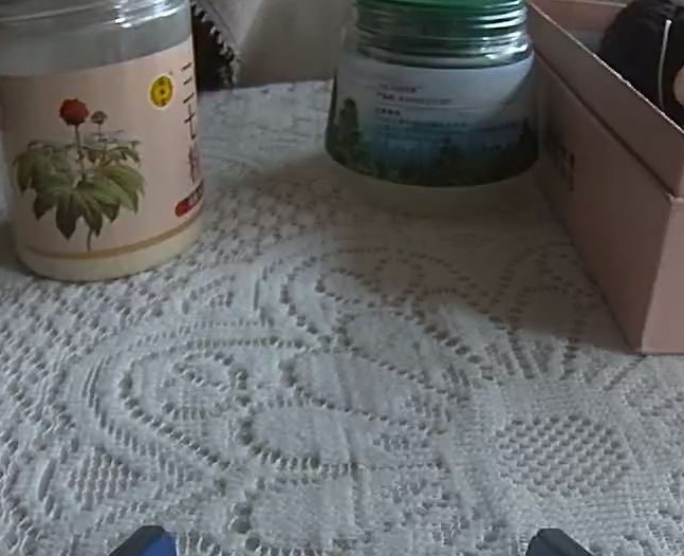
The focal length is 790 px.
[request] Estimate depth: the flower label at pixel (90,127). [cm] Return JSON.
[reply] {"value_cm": 23.5}
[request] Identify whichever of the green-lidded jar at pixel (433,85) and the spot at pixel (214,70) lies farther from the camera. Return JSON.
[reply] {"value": "spot at pixel (214,70)"}
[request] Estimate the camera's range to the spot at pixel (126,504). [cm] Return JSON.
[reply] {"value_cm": 17.3}
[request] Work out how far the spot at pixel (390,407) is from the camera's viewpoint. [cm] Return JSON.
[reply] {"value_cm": 20.3}
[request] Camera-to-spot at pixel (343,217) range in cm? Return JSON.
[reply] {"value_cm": 29.7}
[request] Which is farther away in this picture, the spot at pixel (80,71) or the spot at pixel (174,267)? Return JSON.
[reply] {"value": "spot at pixel (174,267)"}
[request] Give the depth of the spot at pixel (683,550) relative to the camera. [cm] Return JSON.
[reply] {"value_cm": 15.9}
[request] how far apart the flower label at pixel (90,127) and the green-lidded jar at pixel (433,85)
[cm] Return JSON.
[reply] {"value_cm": 11.6}
